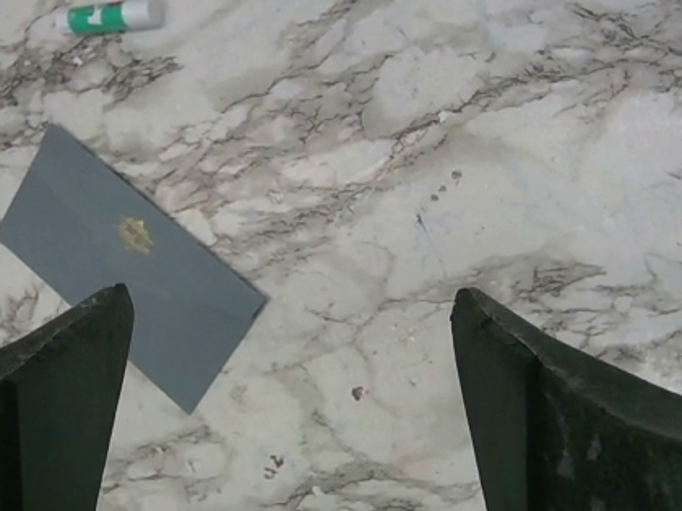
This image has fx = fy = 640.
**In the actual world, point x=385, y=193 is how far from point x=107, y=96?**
225 mm

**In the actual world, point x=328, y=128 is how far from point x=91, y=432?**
317 mm

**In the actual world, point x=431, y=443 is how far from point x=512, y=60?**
244 mm

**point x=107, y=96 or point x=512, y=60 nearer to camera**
Point x=512, y=60

